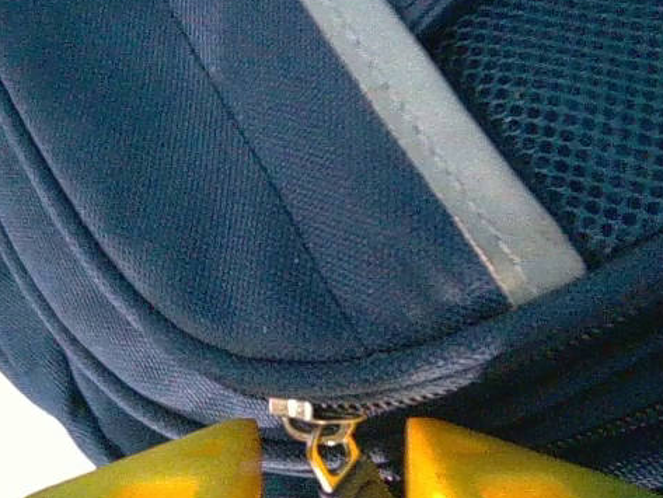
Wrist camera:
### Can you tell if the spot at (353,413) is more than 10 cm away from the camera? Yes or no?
No.

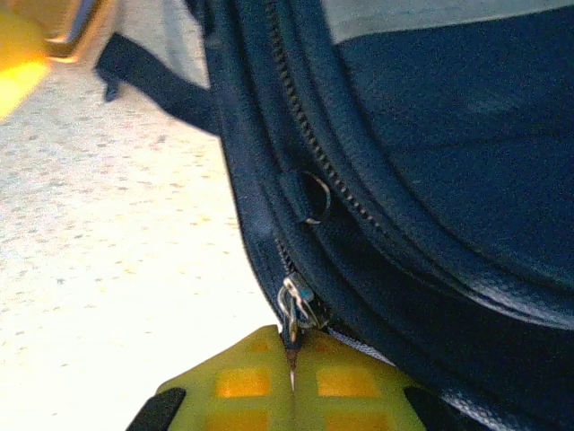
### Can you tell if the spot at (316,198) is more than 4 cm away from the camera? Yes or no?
Yes.

